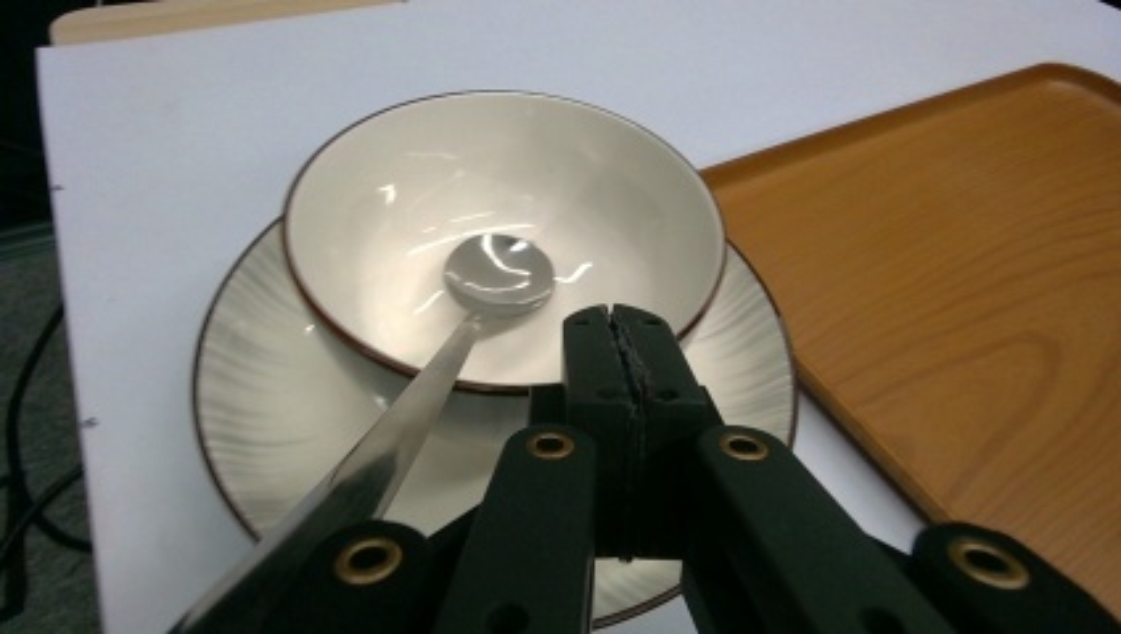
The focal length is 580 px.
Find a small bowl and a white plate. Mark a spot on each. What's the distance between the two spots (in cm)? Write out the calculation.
Small bowl: pixel (527, 165), depth ~ 19.4 cm
White plate: pixel (294, 392), depth ~ 18.0 cm
Gap across the image ~ 10.4 cm
Depth gap = 19.4 - 18.0 = 1.4 cm
Distance = sqrt(gap across the image**2 + depth gap**2) = sqrt(10.4**2 + 1.4**2) = 10.5 cm
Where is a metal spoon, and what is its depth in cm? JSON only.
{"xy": [501, 283], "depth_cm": 18.1}
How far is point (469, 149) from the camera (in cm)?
18.9
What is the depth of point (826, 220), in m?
0.279
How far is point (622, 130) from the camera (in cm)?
18.2
